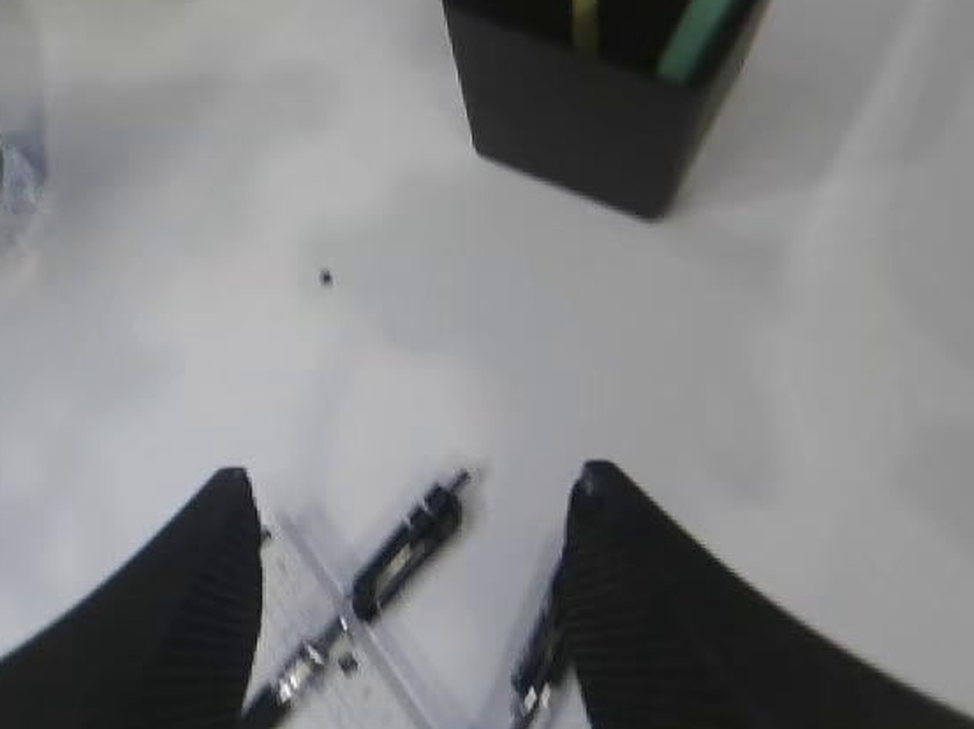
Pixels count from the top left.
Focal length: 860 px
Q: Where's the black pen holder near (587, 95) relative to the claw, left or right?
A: Right.
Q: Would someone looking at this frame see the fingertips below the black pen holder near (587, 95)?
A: Yes.
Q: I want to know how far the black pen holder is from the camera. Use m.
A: 0.229 m.
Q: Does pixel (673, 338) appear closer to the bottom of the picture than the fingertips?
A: No.
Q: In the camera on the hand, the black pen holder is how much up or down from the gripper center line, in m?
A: Up 0.030 m.
